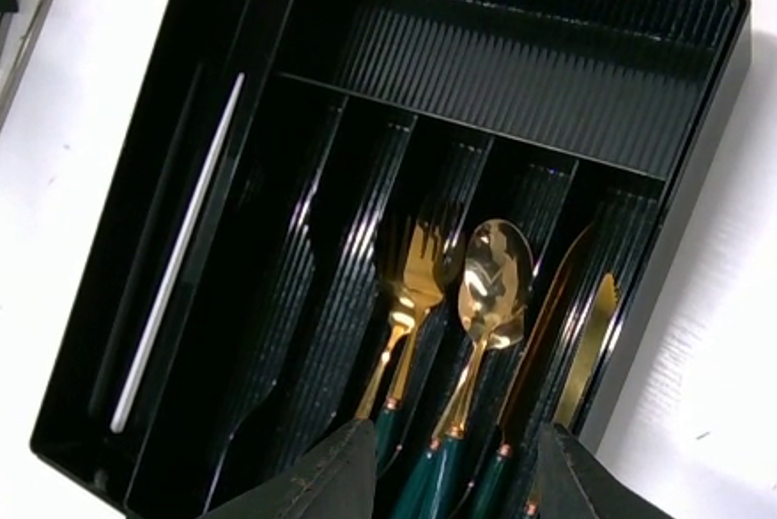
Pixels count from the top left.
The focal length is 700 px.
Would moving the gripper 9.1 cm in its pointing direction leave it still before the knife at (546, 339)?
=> Yes.
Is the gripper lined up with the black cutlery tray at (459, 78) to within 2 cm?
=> No.
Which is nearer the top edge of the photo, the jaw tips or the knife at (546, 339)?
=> The knife at (546, 339) is nearer the top of the photo than the jaw tips.
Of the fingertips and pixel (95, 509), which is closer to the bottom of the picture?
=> Pixel (95, 509) is nearer the bottom of the picture than the fingertips.
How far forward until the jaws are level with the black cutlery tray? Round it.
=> To be level with the black cutlery tray, the gripper must still advance 25 cm.
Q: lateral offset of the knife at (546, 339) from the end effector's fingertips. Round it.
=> With respect to the gripper tips, the lateral displacement of the knife at (546, 339) is 4 cm to the right.
